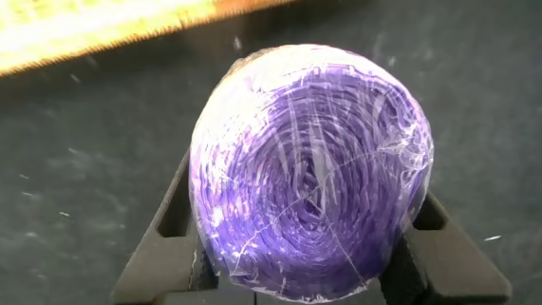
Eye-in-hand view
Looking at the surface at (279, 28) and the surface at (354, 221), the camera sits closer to the surface at (354, 221).
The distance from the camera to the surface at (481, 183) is 304 millimetres.
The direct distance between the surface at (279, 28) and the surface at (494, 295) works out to 209 millimetres.
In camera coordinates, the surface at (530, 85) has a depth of 290 millimetres.
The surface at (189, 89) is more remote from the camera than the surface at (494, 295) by 160 millimetres.
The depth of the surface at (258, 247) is 76 millimetres.
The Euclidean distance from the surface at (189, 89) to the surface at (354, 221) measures 181 millimetres.
